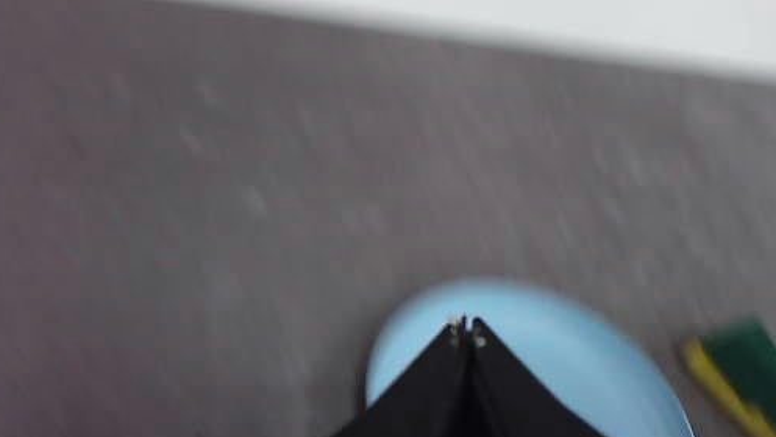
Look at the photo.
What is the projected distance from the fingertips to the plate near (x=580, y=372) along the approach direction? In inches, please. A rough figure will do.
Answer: It's 11 inches.
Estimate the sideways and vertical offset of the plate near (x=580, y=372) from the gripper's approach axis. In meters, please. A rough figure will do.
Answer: To center the plate near (x=580, y=372) on the tool axis, the gripper moves 0.07 meters to the right and 0.20 meters down.
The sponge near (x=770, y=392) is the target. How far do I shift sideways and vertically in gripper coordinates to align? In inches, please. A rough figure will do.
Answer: Go 8 inches to the right and 9 inches down.
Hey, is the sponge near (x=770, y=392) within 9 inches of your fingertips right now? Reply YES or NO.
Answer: NO
